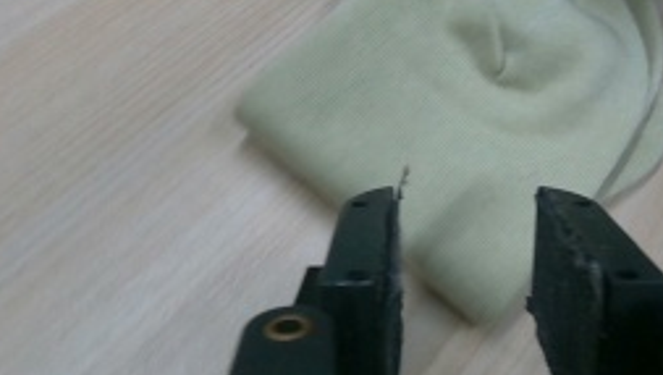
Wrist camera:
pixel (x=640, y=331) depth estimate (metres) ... 0.059
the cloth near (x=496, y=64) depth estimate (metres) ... 0.147
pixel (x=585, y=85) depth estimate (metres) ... 0.146
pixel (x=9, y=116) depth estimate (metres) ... 0.153
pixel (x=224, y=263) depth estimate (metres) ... 0.135
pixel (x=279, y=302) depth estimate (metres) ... 0.133
